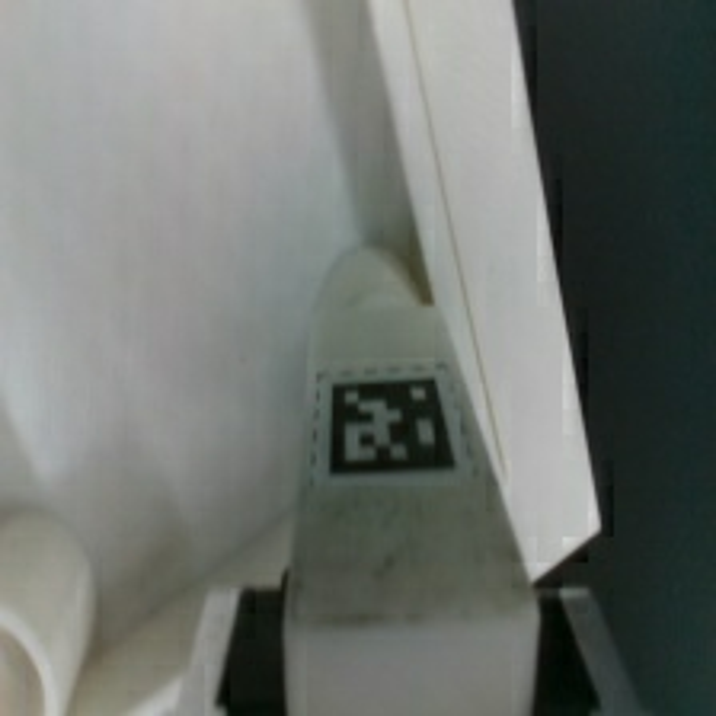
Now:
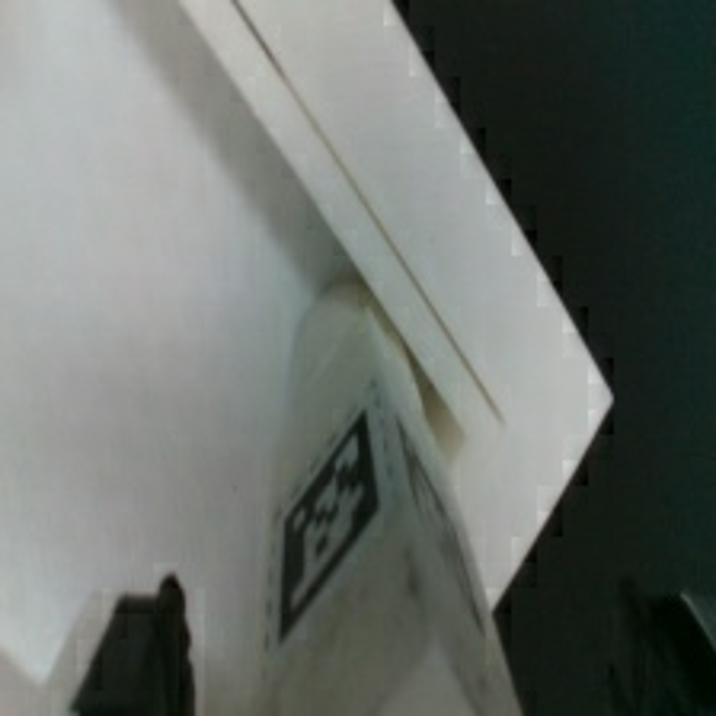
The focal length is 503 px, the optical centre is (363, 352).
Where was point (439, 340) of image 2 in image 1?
[472, 361]
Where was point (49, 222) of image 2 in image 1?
out of view
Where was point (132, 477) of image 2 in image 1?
[150, 275]
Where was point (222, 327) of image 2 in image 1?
[271, 203]
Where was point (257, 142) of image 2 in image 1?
[348, 62]
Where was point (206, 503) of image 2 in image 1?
[211, 352]
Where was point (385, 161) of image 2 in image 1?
[470, 165]
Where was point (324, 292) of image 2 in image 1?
[369, 244]
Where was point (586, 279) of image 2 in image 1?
[593, 415]
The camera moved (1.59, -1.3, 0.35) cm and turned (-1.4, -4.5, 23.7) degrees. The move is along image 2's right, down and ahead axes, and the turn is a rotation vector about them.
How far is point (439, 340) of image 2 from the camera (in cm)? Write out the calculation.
In image 1: (472, 361)
Lens distortion: small
Without the rotation = (472, 361) rotated by (1.4, 4.5, -23.7) degrees = (505, 295)
Parallax in x = 505 - 439 = 66 px
Pixels from centre = 505 - 363 = 142 px
Depth = (focal length * move right - pixels from centre * move ahead) / parallax = (503 * 1.59 - 142 * 0.35) / 66 = (799.77 - 49.7) / 66 = 750.07 / 66 = 11.4 cm
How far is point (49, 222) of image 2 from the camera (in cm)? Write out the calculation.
In image 1: out of view, so can't triangulate
Estimated depth ~ 12.8 cm
